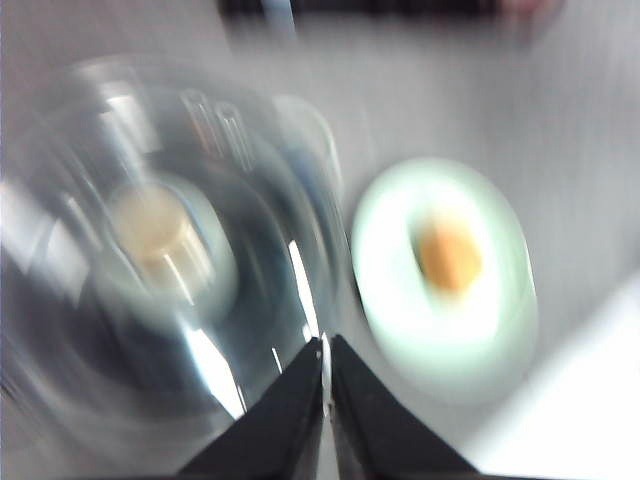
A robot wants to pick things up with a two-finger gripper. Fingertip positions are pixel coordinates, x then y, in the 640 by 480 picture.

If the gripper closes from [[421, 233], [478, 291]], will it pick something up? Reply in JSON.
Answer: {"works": true}

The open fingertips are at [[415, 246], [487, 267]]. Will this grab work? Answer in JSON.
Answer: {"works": true}

